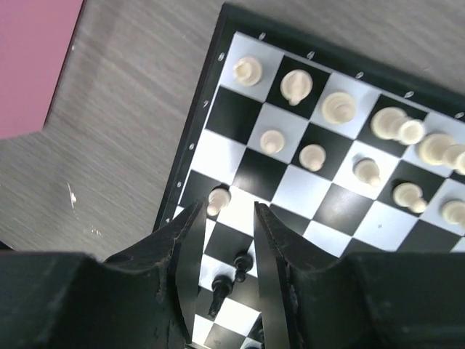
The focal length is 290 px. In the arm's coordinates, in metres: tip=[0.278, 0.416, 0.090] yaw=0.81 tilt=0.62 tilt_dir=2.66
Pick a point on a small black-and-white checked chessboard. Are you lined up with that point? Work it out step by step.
Small black-and-white checked chessboard: at (346, 216)
Going straight down, the gripper lands at: (244, 178)
Error right in the picture: about 0.071 m
Error up in the picture: about -0.024 m
Picture right, in the arm's axes = (cos(yaw), sin(yaw)) = (cos(0.81), sin(0.81)) = (0.689, 0.724)
Picture up, in the arm's axes = (-sin(yaw), cos(yaw)) = (-0.724, 0.689)
Move = error right * picture right + error up * picture up = 0.071 * (0.689, 0.724) + (-0.024) * (-0.724, 0.689) = (0.066, 0.035) m
Target = tip + move = (0.278, 0.416) + (0.066, 0.035) = (0.344, 0.451) m
Distance to move = sqrt(0.066^2 + 0.035^2) = 0.075 m
Lined up (within 0.02 m)? 0.075 >= 0.02, so no
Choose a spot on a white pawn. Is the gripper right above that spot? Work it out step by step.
White pawn: at (407, 194)
Going straight down, the gripper lands at: (244, 178)
Error right in the picture: about 0.105 m
Error up in the picture: about -0.002 m
Picture right, in the arm's axes = (cos(yaw), sin(yaw)) = (cos(0.81), sin(0.81)) = (0.689, 0.724)
Picture up, in the arm's axes = (-sin(yaw), cos(yaw)) = (-0.724, 0.689)
Move = error right * picture right + error up * picture up = 0.105 * (0.689, 0.724) + (-0.002) * (-0.724, 0.689) = (0.074, 0.075) m
Target = tip + move = (0.278, 0.416) + (0.074, 0.075) = (0.352, 0.491) m
Distance to move = sqrt(0.074^2 + 0.075^2) = 0.105 m
Lined up (within 0.02 m)? 0.105 >= 0.02, so no
